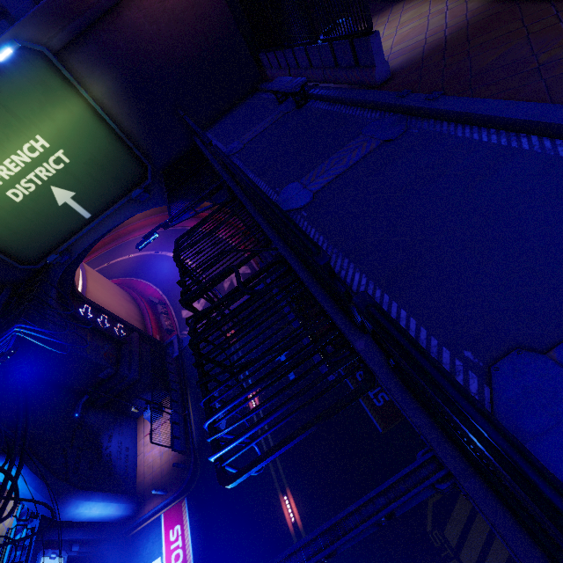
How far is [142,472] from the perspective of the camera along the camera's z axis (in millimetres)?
18953

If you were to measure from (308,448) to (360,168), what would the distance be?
14837 millimetres

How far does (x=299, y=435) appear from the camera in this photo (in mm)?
3150

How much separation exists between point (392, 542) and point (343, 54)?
56.8ft

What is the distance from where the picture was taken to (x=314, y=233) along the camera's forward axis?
4793 mm

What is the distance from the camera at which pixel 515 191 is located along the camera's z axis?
11.3ft

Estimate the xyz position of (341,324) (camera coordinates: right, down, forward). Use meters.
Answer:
(0.71, 0.50, 3.31)

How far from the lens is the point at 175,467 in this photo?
18.0 metres

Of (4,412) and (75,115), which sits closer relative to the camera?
(75,115)

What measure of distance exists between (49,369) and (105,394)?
3536 mm

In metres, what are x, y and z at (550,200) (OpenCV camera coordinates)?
(3.02, -0.91, 3.16)

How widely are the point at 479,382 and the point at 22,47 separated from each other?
15234mm

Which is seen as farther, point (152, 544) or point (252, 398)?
point (152, 544)

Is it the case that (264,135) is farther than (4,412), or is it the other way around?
(4,412)

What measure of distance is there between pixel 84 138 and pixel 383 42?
11.4 meters

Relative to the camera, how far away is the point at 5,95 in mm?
9875

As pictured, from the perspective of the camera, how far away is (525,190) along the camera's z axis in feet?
11.1

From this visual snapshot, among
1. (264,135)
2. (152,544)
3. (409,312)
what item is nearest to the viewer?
(409,312)

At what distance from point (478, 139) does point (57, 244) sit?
52.6 feet

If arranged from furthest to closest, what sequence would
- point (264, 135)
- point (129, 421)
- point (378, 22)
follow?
point (129, 421), point (378, 22), point (264, 135)

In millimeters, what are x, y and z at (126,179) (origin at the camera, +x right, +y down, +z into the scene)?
(-6968, -4599, 12633)

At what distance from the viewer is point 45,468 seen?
1454 cm

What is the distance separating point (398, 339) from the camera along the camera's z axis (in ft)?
5.19
